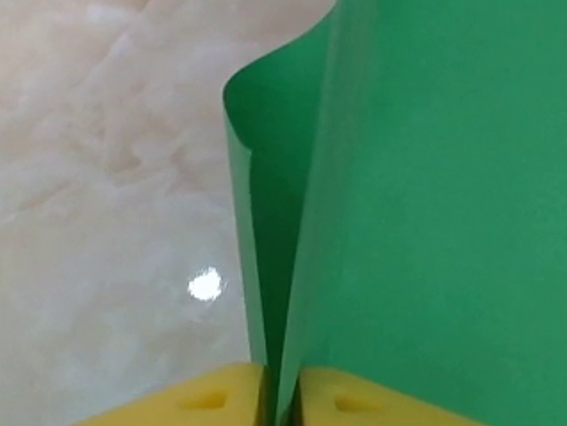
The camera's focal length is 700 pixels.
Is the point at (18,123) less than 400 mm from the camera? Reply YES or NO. YES
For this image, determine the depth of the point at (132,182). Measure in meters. 0.264 m
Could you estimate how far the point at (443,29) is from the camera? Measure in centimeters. 24.9 cm
